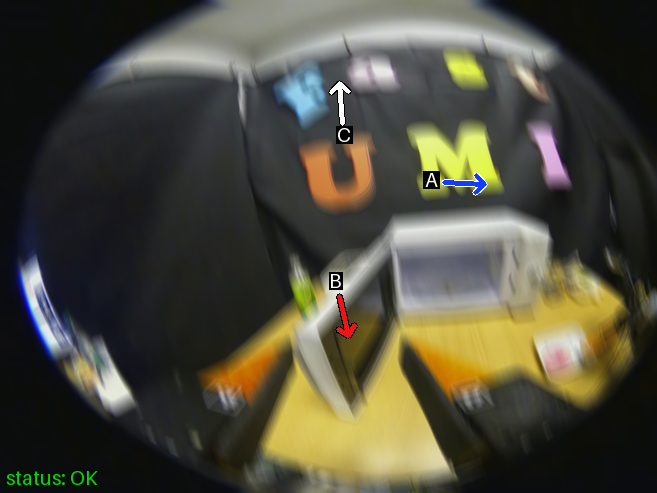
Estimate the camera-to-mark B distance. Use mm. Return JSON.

{"value_mm": 266}

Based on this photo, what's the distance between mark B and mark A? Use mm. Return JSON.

{"value_mm": 780}

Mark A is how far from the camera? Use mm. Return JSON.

{"value_mm": 639}

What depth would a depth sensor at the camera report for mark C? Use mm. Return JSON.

{"value_mm": 706}

